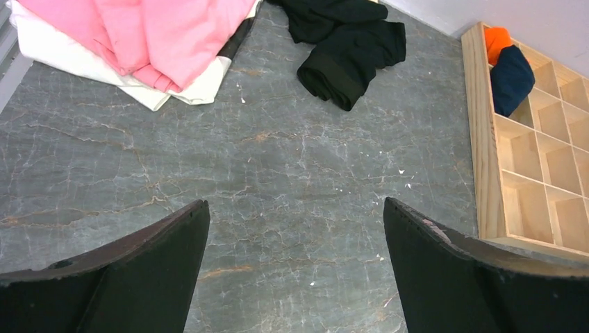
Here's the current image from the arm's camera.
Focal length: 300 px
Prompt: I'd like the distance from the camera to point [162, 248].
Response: 9.7 centimetres

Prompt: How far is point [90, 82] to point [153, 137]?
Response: 9.4 centimetres

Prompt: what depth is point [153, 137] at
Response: 35.3 centimetres

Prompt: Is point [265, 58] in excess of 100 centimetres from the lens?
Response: no

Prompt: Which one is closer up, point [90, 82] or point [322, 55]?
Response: point [90, 82]

